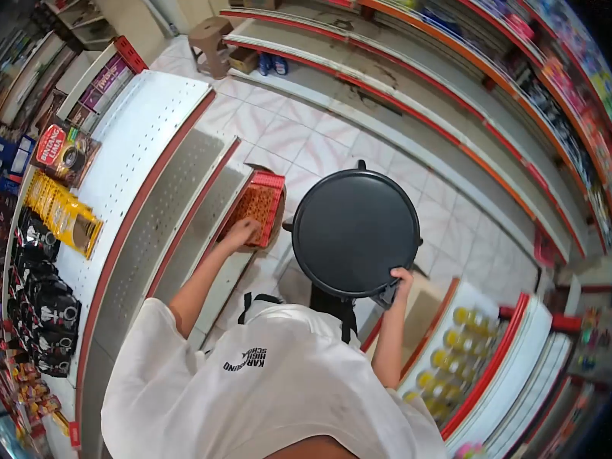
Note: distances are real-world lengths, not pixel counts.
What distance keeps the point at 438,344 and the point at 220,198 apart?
0.985 m

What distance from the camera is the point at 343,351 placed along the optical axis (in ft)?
1.223

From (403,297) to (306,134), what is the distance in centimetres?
131.6

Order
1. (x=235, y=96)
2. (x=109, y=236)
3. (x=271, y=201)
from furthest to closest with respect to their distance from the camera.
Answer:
(x=235, y=96) → (x=271, y=201) → (x=109, y=236)

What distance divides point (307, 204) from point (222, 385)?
1.283 feet

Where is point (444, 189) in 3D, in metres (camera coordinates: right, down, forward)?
(1.036, -0.294, 1.523)

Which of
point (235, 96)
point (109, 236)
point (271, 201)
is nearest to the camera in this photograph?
point (109, 236)

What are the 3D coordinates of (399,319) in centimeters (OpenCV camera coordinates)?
(22.3, 20.9, 49.6)

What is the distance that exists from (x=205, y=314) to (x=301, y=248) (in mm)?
875

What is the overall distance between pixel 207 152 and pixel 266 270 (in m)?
0.881

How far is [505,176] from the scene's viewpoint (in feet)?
3.598

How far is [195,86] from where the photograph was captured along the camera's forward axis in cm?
40.0

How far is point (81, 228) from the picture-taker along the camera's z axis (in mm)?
331

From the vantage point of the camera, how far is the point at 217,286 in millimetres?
1130

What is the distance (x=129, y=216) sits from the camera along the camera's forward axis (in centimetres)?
37.0

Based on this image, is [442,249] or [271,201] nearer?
[271,201]

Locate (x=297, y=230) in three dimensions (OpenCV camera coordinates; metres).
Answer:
(-0.018, 0.003, 0.525)

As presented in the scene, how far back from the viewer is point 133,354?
0.616 feet

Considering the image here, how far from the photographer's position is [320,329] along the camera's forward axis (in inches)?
19.97

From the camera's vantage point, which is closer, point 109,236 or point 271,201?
point 109,236

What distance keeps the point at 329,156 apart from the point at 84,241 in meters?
1.423

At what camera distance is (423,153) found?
1.531 meters
